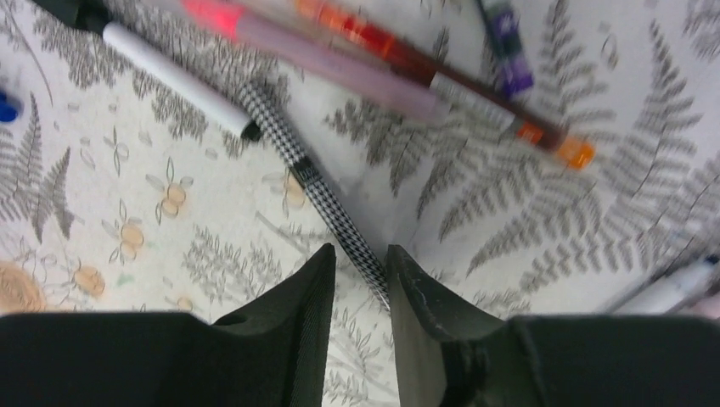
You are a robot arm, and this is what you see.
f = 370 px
**how far away is point <408, 45> from the camera in this shot
Use mm.**
123 mm.

**how far away is point <265, 161> from the camera in this shot
Use mm.**
153 mm.

**how far away is point <448, 18> from the camera in this shot
Use mm.**
124 mm.

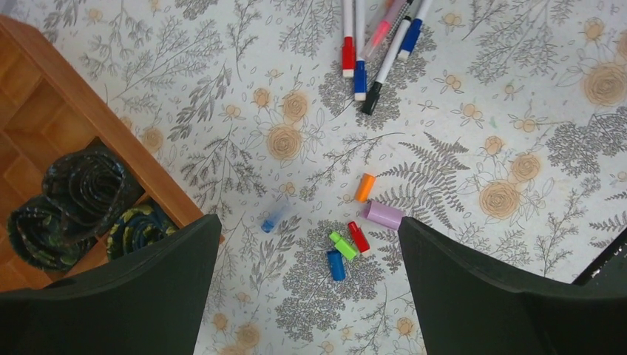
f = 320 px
**how far away is point <83, 133> from the camera in this shot
Use mm.**
380 mm.

**how far away is point <446, 69> from the camera in this shot
Use mm.**
325 mm.

**how far away is point <513, 299> from the camera in this shot
Use mm.**
65 mm.

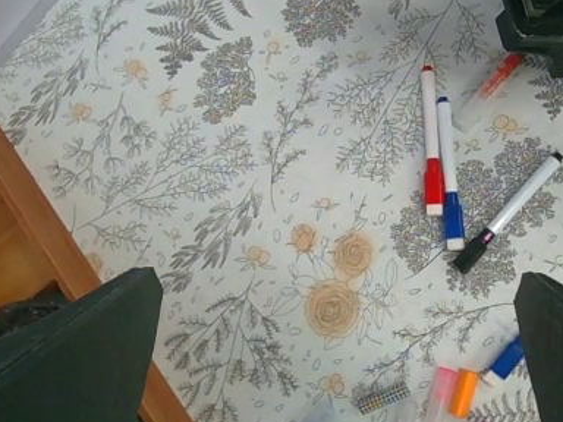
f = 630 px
**how far away is point <54, 153> from the camera in this shot
Use mm.**
545 mm.

**how far away is point <333, 71> from the camera in this shot
Use mm.**
482 mm.

**how far away is point <260, 389> from the camera in this shot
Use mm.**
452 mm.

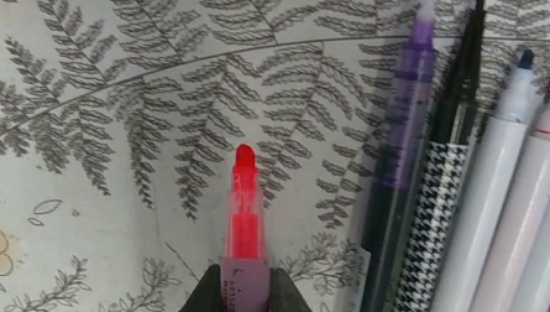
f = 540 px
**how far away is point <543, 48> from the camera in this shot
Use mm.**
136 mm.

**how far away is point <215, 305> from the camera in this shot
Use mm.**
111 mm.

**how far away is point <371, 150> from the camera in this shot
Use mm.**
143 mm.

